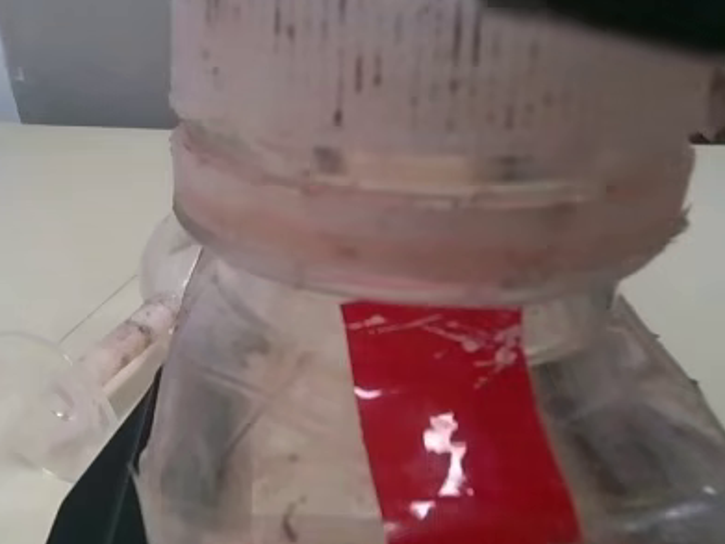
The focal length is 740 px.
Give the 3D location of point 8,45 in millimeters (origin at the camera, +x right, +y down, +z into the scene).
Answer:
(-410, -263, 822)

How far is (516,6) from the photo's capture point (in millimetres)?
60

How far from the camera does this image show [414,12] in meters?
0.061

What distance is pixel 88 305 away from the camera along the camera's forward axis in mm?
408

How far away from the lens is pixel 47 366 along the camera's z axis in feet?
0.911

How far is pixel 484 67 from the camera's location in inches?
2.49

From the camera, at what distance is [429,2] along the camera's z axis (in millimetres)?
61

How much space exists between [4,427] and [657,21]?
1.033ft

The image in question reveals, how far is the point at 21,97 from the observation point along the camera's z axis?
33.48 inches

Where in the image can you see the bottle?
(440, 442)

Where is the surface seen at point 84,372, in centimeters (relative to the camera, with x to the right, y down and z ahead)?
(-10.6, 3.8, 27.3)

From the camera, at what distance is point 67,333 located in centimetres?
38.2
